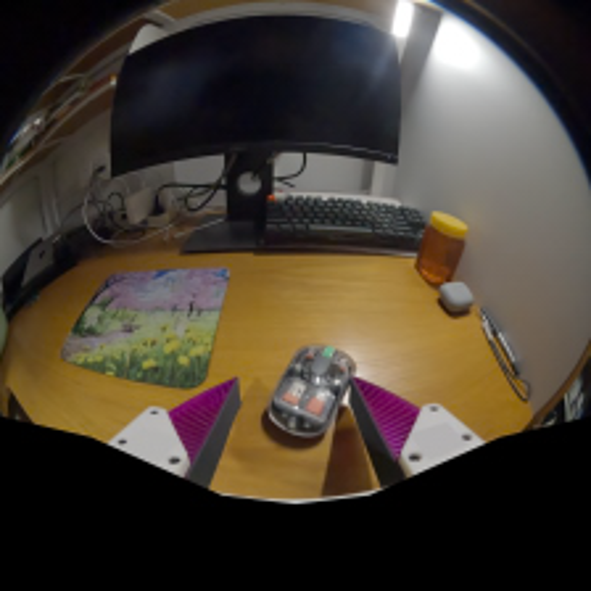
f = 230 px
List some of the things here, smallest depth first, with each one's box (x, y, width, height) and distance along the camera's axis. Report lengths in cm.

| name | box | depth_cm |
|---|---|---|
| transparent computer mouse | [269, 346, 87, 92] | 15.6 |
| floral mouse pad | [61, 269, 169, 119] | 25.5 |
| orange bottle | [417, 211, 50, 74] | 33.3 |
| black keyboard | [264, 193, 161, 60] | 39.9 |
| black cable | [156, 156, 79, 58] | 44.4 |

